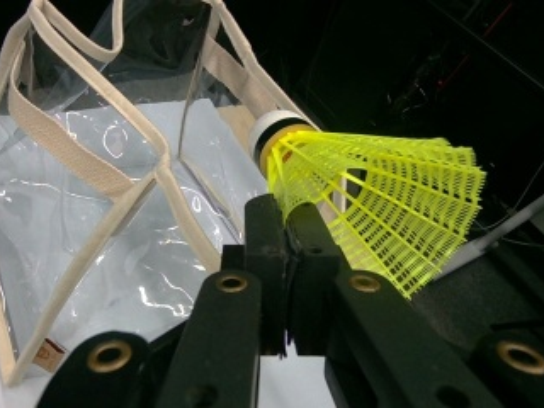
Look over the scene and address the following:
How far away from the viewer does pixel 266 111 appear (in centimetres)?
30.7

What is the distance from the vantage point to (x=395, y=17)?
4.632ft

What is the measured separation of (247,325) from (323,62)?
4.883 ft

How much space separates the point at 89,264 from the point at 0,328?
134 mm

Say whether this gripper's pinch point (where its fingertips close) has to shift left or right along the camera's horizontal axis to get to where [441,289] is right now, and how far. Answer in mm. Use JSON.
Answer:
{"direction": "right", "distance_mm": 600}

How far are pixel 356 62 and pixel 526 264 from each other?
3.606ft

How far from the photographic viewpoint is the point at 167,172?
198mm

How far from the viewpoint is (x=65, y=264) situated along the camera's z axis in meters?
0.331

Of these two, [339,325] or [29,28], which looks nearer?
[339,325]

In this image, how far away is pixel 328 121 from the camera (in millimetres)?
1649

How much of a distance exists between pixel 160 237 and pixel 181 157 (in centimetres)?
12.2

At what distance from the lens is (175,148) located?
1.553ft

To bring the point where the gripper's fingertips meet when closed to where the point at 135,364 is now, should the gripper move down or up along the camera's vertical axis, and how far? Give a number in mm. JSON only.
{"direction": "down", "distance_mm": 18}

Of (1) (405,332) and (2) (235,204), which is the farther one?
(2) (235,204)

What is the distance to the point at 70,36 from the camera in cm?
25.3

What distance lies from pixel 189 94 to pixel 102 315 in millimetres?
234

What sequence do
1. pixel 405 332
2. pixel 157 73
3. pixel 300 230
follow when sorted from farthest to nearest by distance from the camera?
pixel 157 73
pixel 300 230
pixel 405 332

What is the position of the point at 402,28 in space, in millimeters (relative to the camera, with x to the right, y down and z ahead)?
(495, -673, 1444)

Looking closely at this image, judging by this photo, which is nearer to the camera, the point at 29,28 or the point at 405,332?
the point at 405,332

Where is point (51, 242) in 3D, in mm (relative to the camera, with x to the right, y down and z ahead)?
(-210, 37, 337)

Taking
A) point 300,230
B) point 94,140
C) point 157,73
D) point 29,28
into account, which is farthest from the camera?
point 94,140

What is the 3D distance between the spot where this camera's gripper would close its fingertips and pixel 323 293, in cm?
3.7

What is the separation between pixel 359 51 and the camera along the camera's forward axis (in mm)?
1447

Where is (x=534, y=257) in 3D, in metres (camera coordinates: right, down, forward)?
(1.071, 0.220, 1.582)

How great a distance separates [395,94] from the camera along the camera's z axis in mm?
1650

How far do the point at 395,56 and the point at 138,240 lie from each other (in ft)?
4.741

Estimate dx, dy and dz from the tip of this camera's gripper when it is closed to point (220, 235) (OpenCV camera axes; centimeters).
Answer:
(-5.9, 2.9, 29.9)
